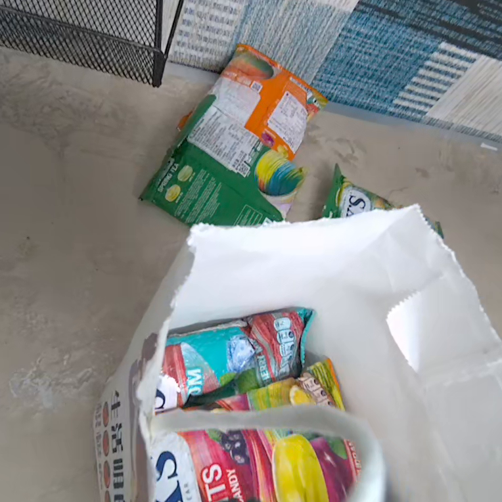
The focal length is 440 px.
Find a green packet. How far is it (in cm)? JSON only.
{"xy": [202, 186], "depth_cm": 45.8}
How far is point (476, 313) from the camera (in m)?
0.23
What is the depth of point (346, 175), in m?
0.58
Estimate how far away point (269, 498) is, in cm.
25.1
